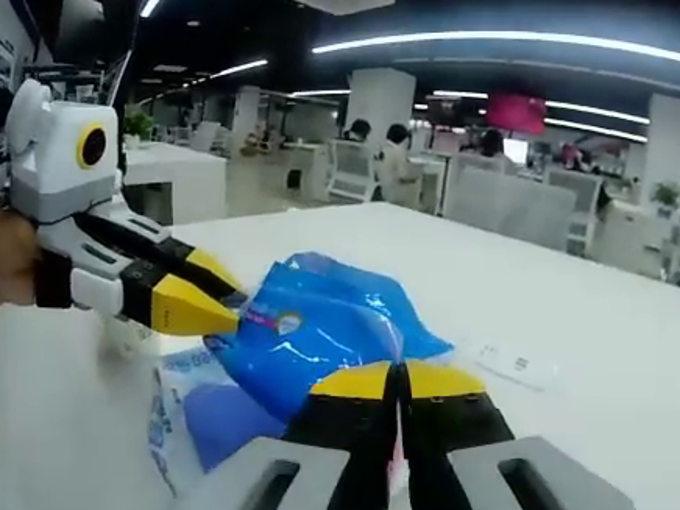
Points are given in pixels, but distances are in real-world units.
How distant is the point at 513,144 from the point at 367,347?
328.4 cm

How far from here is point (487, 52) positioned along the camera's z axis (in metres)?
3.516

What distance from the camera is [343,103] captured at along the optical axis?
4.517m

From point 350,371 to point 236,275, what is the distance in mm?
437

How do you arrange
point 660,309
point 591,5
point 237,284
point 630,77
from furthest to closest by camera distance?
1. point 630,77
2. point 591,5
3. point 660,309
4. point 237,284

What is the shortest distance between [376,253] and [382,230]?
0.529 feet

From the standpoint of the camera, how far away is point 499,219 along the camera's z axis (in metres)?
1.064

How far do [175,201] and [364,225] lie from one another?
1.495 m

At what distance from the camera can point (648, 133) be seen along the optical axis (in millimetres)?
3237

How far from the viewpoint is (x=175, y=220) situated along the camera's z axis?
1884 mm

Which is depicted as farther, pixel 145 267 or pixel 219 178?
pixel 219 178

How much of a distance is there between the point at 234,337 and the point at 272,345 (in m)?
0.025

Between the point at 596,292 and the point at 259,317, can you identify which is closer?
the point at 259,317

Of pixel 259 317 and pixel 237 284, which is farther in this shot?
pixel 237 284

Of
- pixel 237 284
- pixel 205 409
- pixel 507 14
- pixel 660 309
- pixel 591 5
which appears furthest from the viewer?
pixel 507 14

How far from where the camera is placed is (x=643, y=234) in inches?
74.07

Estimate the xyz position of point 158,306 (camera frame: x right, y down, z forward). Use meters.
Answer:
(-0.095, 0.029, 0.153)

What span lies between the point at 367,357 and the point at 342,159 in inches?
117.76

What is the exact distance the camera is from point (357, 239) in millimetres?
731

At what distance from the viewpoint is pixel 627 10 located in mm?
1472

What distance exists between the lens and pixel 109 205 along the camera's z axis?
191mm

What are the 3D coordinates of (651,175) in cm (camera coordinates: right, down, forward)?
(482.8, -109.9, 337.0)

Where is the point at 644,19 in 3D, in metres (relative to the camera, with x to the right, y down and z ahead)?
(2.757, -2.129, 1.446)
